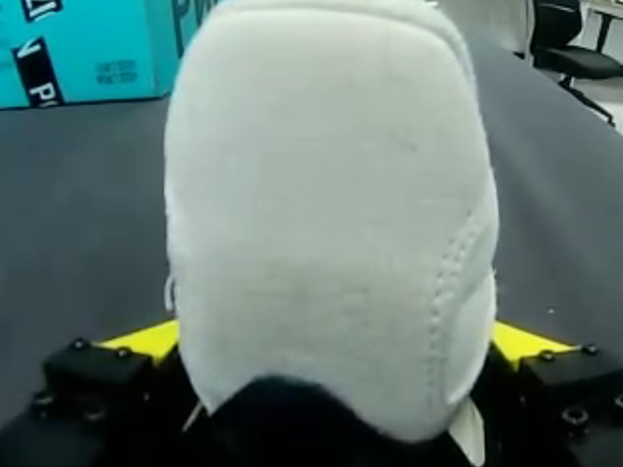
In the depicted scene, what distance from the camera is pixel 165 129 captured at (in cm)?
30.9

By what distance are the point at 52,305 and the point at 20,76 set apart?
1.157 ft

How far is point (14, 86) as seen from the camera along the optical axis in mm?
369

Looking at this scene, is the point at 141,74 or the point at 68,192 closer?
the point at 68,192

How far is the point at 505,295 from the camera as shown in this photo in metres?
0.161

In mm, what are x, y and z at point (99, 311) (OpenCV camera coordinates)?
(-91, 36, 162)

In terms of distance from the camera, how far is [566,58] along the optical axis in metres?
1.806

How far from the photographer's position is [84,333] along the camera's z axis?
0.498ft

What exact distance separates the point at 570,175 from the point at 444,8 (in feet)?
10.243

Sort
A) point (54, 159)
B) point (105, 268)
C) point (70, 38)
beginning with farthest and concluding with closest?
1. point (70, 38)
2. point (54, 159)
3. point (105, 268)

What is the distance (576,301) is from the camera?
0.503ft

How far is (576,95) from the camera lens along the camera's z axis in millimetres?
2020

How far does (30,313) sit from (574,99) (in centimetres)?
47.8

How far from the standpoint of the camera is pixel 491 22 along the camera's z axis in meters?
2.861

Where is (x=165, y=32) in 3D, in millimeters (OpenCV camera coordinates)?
(-146, -191, 354)

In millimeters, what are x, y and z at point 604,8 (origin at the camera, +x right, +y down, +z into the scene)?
(2067, -1506, 2068)

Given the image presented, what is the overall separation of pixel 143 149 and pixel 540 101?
356 millimetres

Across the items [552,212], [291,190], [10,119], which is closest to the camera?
[291,190]

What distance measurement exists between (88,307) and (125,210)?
0.244ft

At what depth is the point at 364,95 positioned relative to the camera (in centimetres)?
5.2

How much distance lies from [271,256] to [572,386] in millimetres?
60

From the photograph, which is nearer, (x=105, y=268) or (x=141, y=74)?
(x=105, y=268)

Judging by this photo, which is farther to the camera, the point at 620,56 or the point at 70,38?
the point at 620,56
